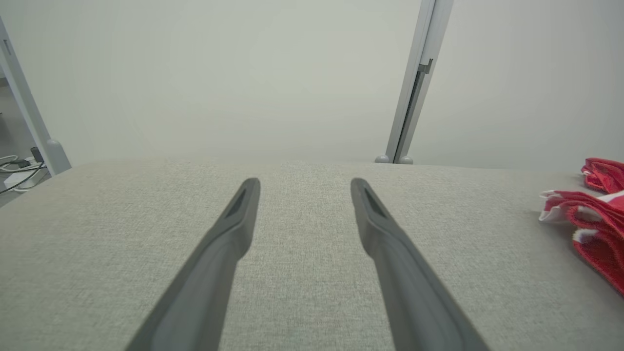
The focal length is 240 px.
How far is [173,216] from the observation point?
0.817 feet

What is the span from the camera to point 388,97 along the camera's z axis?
0.619 metres

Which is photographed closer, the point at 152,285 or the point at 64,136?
the point at 152,285

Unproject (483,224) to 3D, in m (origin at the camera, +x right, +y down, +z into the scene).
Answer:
(0.187, 0.062, 0.254)

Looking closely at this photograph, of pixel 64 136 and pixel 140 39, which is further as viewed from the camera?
pixel 64 136

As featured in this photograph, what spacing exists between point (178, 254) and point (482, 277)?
10.24 inches

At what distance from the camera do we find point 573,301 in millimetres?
177

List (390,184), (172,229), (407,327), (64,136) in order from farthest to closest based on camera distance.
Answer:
1. (64,136)
2. (390,184)
3. (172,229)
4. (407,327)

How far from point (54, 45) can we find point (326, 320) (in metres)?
0.865

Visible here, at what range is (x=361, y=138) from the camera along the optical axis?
67.4cm

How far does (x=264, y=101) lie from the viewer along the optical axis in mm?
626

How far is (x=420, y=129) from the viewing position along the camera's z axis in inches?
26.12

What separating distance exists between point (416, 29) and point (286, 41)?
30.1 cm

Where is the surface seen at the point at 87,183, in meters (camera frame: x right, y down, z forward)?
(-0.298, 0.021, 0.310)

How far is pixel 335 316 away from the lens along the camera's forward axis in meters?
0.165

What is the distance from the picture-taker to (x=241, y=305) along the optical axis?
0.169 metres

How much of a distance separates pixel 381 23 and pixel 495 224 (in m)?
0.481

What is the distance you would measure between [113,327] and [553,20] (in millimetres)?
906

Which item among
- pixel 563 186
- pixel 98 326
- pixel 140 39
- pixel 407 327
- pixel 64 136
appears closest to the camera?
pixel 407 327

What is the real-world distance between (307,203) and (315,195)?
0.73 inches

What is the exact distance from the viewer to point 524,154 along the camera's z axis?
0.697 m

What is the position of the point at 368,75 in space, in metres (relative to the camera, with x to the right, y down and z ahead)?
(0.143, -0.229, 0.591)

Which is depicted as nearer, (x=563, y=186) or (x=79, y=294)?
(x=79, y=294)
